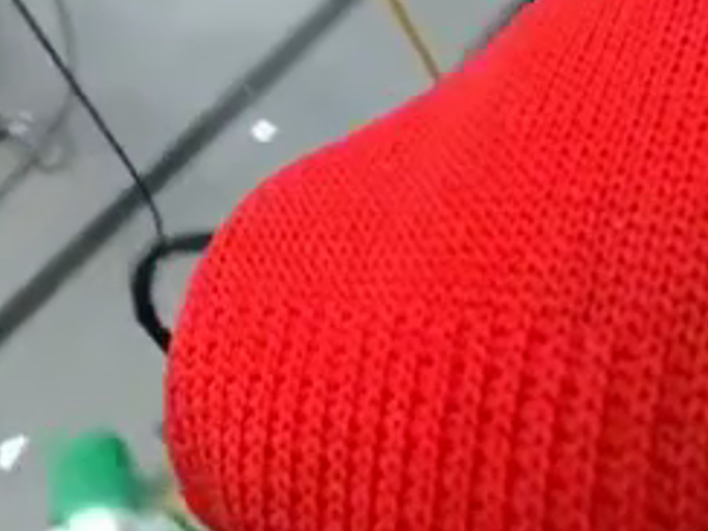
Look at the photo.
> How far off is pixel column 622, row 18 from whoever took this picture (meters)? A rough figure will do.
~0.07 m
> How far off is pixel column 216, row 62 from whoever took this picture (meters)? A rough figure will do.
~1.96 m
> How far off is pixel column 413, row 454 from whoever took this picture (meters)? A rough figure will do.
~0.06 m
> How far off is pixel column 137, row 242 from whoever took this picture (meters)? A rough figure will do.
~1.69 m
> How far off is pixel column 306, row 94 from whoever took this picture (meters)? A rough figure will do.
~1.81 m
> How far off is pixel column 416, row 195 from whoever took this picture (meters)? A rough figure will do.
~0.07 m
